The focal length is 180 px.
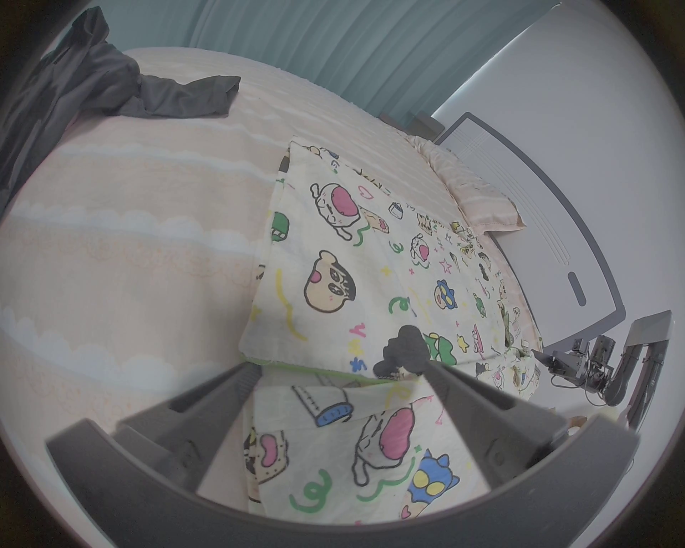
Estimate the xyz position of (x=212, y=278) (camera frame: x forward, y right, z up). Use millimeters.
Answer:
(85, -68, -2)

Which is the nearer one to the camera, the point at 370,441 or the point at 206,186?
the point at 370,441

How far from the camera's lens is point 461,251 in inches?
13.36

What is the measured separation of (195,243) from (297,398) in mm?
97

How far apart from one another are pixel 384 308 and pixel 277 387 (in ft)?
0.276

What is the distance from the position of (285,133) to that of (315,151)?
6.0 centimetres

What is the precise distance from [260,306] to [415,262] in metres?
0.173

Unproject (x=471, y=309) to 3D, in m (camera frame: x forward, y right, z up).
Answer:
(0.228, 0.185, -0.051)

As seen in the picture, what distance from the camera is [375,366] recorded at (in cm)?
10.1

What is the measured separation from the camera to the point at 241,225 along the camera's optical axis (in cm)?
10.8

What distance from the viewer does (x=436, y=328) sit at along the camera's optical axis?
0.550 ft

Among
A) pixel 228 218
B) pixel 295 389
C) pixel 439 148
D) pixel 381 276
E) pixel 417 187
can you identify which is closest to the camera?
pixel 295 389

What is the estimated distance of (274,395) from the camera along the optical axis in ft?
0.227

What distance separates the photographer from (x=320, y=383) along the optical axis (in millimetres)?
81

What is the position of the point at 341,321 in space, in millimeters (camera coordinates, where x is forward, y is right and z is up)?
(105, 0, -28)

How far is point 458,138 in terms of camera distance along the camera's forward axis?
0.942 metres

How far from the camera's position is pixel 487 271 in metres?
0.385

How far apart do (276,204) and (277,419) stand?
136 mm

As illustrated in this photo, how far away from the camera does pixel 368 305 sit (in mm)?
121

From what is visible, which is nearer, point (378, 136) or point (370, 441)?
point (370, 441)

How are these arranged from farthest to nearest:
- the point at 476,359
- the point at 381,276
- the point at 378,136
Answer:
the point at 378,136 > the point at 476,359 > the point at 381,276

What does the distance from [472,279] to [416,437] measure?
0.971 feet
